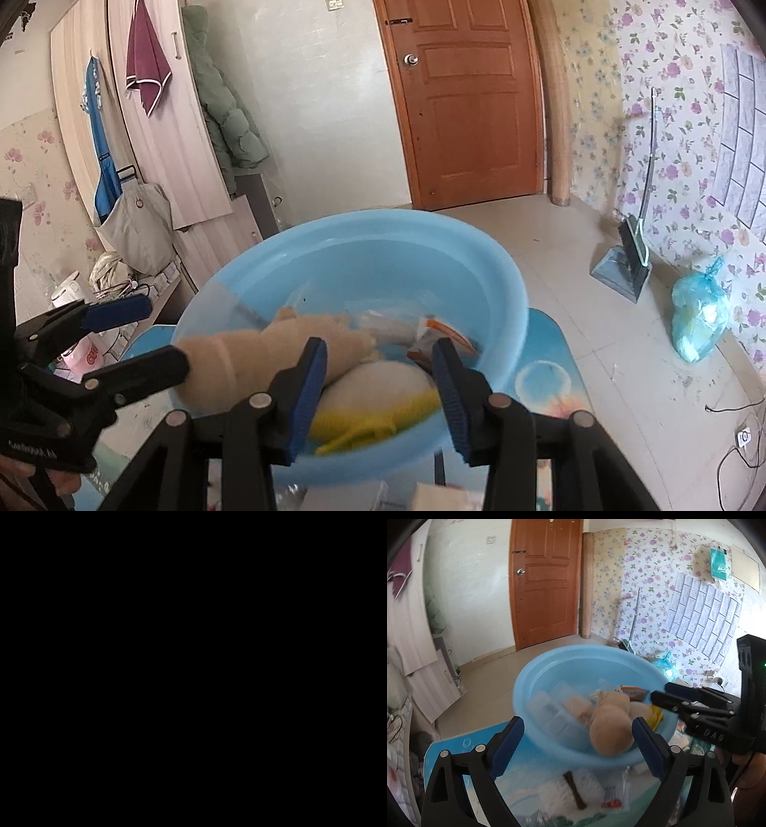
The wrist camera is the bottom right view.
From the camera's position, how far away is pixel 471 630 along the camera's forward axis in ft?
3.564

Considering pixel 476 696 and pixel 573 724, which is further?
pixel 476 696

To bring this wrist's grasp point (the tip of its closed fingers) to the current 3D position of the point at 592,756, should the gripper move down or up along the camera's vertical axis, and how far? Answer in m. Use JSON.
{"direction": "down", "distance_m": 0.039}

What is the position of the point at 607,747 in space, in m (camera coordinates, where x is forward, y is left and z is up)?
(0.118, -0.027, -0.062)

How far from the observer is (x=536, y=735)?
135mm

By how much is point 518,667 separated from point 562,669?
3.854 feet

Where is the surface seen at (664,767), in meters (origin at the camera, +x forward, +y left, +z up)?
(0.054, -0.045, -0.047)

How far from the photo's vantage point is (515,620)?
135.9 cm

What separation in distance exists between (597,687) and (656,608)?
4.091ft

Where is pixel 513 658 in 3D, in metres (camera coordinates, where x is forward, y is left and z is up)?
(1.437, 0.674, 0.200)

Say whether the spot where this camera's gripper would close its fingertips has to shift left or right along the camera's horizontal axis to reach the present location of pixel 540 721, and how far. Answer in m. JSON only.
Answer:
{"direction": "left", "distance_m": 0.038}

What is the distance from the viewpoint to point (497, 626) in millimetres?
1264

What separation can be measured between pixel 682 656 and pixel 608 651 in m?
1.187

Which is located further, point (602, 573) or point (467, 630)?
point (602, 573)

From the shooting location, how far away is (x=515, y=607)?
4.186ft

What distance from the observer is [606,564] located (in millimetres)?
1257

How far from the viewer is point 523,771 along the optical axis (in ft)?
0.588

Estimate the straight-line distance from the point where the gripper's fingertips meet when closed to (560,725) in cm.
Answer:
2.0

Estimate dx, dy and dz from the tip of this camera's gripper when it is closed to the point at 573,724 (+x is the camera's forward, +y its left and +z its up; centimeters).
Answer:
(0.5, 0.3, -1.1)

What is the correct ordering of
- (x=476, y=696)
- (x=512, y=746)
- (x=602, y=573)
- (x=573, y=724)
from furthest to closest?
(x=602, y=573)
(x=476, y=696)
(x=573, y=724)
(x=512, y=746)

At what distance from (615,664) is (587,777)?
228 millimetres

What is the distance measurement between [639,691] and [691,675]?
127.4cm

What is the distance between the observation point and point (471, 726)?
2.532ft

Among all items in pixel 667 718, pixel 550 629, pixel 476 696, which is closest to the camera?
pixel 667 718

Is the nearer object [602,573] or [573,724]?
[573,724]

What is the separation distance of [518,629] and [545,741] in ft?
5.125

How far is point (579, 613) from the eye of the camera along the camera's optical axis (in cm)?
184.5
